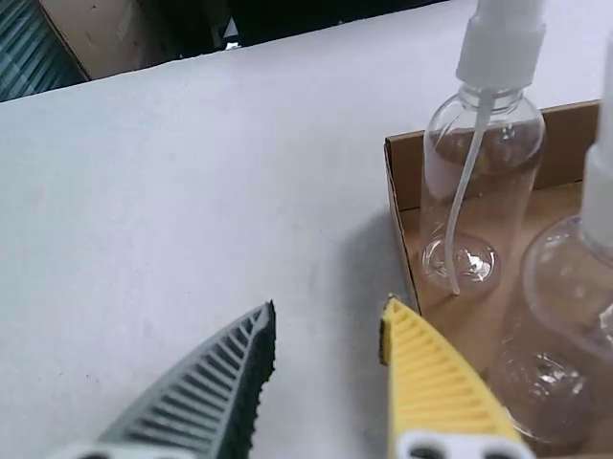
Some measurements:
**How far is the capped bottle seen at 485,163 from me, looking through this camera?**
about 18.7 cm

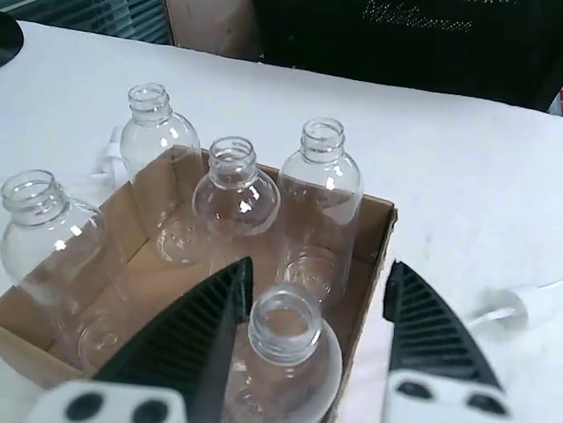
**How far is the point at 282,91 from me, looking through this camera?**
about 44.0 cm

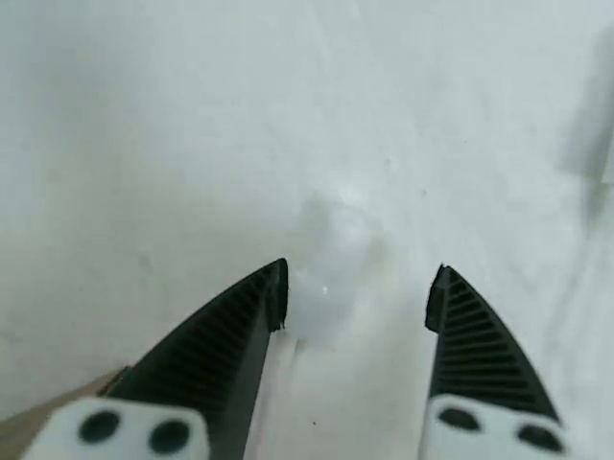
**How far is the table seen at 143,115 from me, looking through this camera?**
about 16.1 cm

